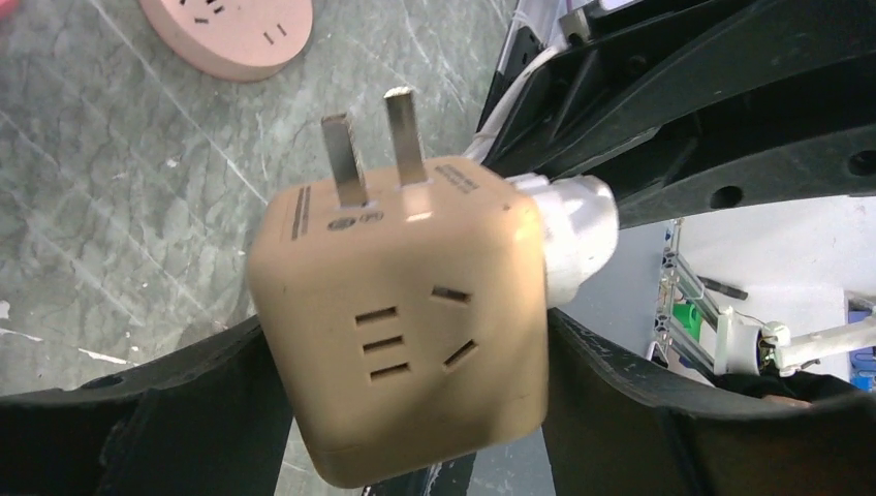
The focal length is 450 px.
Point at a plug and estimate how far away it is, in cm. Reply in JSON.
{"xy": [406, 288], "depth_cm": 7.9}
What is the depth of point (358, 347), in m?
0.081
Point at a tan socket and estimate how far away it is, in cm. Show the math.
Location: (239, 38)
Opposite edges: (164, 40), (306, 40)
Apparent span = 306 − 164 = 142 px
Real span ≈ 8.5 cm
Distance = focal length × real span ÷ apparent span = 450 × 8.5 ÷ 142 = 26.9 cm
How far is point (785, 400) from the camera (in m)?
0.846
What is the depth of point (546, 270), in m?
0.093
